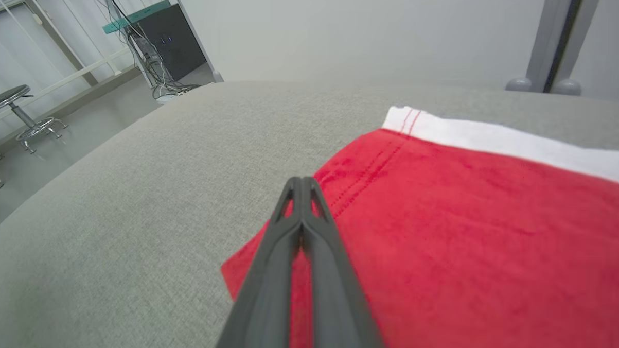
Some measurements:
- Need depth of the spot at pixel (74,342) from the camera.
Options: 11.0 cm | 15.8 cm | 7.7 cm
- 15.8 cm
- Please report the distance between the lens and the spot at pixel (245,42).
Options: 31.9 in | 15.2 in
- 31.9 in
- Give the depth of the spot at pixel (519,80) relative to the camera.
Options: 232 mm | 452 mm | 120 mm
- 452 mm
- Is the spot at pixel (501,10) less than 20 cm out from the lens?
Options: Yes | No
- No
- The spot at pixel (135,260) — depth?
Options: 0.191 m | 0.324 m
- 0.191 m
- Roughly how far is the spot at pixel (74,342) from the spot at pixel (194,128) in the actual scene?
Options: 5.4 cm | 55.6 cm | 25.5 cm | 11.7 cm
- 25.5 cm
